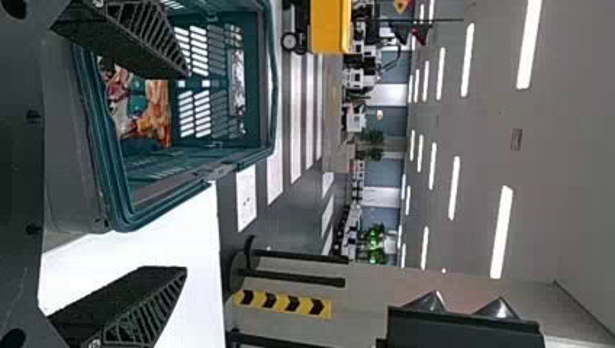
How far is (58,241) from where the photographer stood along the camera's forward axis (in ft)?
0.994

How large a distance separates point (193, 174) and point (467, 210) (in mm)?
5724

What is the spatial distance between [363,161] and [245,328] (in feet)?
38.115

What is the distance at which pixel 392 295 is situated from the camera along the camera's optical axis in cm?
257.3

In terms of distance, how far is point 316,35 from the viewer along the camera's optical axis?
11.166 feet

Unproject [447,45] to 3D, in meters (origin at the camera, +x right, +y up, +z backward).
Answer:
(3.279, 2.984, -7.334)

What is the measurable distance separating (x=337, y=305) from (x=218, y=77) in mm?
2341

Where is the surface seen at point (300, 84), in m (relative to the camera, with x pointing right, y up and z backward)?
(-0.093, 1.219, -4.364)

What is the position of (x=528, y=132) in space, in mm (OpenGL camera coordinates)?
(2385, 432, -3365)

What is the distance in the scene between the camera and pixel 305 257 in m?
2.786

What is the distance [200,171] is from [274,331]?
2.569 metres

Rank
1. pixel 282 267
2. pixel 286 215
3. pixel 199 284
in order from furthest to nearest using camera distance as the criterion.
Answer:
pixel 286 215
pixel 282 267
pixel 199 284

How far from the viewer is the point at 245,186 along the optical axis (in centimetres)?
268.9

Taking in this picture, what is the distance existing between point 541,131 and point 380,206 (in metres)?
10.804

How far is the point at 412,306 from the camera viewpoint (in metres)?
1.745

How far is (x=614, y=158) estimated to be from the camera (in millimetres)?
2178

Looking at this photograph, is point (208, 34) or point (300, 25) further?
point (300, 25)

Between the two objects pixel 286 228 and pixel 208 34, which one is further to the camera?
pixel 286 228

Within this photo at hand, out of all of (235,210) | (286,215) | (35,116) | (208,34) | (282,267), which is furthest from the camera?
(286,215)

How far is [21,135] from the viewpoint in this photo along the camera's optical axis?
0.394ft

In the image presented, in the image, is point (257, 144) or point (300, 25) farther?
point (300, 25)

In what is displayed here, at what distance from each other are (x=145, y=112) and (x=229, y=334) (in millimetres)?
1669

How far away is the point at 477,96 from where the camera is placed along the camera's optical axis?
5036mm
